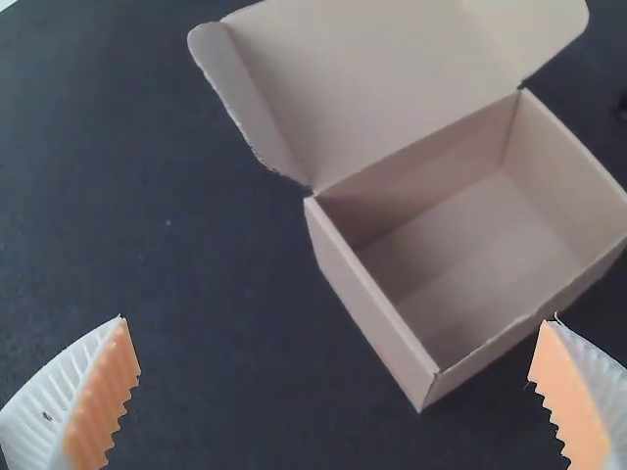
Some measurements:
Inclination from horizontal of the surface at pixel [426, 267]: 1°
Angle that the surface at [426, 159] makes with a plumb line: 1°
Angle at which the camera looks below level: 59°
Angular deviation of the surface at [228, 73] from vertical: 23°
